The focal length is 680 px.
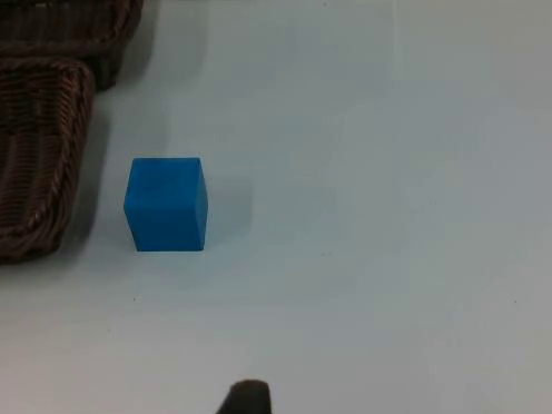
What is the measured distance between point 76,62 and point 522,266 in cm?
37.4

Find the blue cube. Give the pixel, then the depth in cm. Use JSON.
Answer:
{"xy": [167, 203], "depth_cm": 46.9}

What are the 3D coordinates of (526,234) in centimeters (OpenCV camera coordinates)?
(18.7, 2.0, 50.1)

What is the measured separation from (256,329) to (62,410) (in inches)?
5.11

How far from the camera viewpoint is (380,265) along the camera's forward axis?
1.598 feet

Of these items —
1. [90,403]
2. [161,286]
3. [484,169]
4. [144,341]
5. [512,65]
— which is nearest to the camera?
[90,403]

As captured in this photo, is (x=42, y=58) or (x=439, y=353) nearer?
(x=439, y=353)

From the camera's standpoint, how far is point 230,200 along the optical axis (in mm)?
537

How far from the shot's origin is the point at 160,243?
19.57 inches

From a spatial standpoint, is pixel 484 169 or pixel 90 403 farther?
pixel 484 169

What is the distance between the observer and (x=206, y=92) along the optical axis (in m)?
0.630

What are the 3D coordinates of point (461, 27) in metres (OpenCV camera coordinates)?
(0.186, -0.180, 0.687)

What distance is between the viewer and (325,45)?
67.4 cm

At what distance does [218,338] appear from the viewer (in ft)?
1.478

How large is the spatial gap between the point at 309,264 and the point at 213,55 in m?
0.274

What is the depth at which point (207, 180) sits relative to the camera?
553 mm

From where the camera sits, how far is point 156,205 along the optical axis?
46.8 centimetres

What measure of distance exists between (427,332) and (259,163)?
20.4 cm
